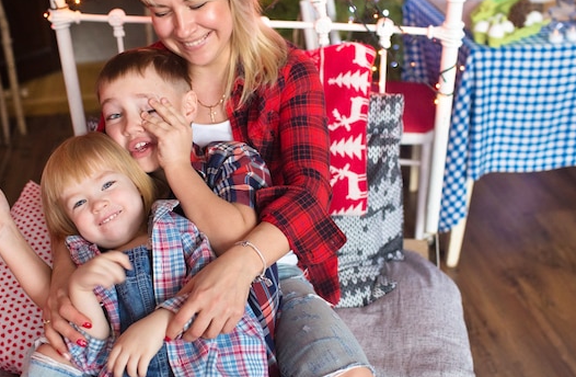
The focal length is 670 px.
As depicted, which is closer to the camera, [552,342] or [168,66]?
[168,66]

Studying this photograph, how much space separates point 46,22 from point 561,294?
3279mm

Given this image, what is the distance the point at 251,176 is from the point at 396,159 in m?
0.54

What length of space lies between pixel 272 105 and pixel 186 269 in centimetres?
42

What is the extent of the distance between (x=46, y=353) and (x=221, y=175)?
465 mm

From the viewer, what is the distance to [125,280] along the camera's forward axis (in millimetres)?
1216

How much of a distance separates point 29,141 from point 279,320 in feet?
8.30

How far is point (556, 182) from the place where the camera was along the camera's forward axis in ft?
9.73

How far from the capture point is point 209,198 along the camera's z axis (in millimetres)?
1267

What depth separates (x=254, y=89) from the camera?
1.47 meters

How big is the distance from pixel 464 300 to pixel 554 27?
39.0 inches

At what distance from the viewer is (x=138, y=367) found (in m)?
1.10

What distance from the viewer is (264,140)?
1485 mm

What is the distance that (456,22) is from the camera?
5.53 feet

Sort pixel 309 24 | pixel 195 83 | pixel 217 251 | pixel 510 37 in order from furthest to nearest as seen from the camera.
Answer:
pixel 510 37 > pixel 309 24 > pixel 195 83 > pixel 217 251

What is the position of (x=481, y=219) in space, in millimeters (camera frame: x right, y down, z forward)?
(783, 126, 2724)

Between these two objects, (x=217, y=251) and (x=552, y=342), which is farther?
(x=552, y=342)

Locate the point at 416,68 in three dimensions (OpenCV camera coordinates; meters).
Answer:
(0.55, -0.51, 2.88)

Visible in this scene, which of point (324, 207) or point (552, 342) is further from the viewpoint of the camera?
point (552, 342)

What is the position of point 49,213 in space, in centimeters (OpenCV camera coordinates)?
(-48, 5, 135)

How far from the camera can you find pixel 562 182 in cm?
296

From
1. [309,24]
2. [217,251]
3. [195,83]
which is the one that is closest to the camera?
[217,251]

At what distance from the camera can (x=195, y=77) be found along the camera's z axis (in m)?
1.53
